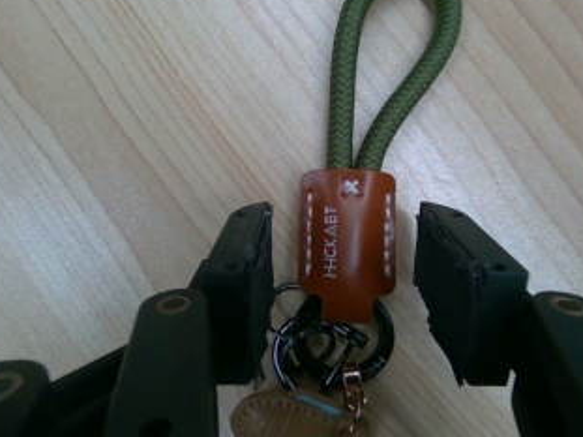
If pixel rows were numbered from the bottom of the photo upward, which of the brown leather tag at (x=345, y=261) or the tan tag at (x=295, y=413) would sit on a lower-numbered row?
the tan tag
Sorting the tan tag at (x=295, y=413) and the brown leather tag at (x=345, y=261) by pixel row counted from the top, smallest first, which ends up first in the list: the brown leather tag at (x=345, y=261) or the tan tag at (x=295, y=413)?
the brown leather tag
